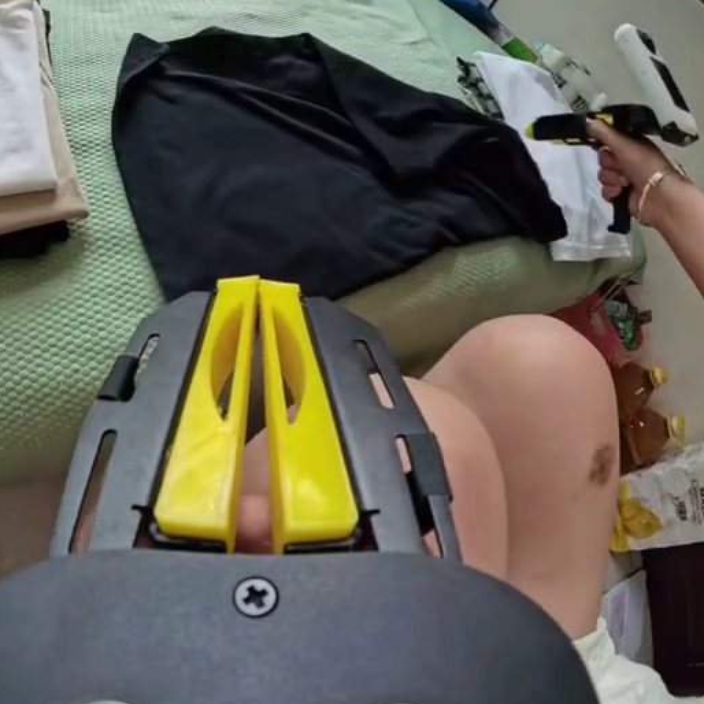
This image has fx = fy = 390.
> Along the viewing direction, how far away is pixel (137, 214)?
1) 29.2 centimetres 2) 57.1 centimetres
1) 29.2 centimetres
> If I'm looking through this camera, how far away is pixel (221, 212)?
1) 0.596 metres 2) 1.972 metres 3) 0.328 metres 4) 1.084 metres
3) 0.328 metres
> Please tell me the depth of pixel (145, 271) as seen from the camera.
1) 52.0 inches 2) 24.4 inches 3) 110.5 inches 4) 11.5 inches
4) 11.5 inches
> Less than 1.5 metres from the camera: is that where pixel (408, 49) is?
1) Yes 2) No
1) Yes
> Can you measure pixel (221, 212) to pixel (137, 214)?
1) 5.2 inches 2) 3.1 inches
2) 3.1 inches
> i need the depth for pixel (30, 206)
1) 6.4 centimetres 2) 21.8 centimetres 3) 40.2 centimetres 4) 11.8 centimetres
2) 21.8 centimetres
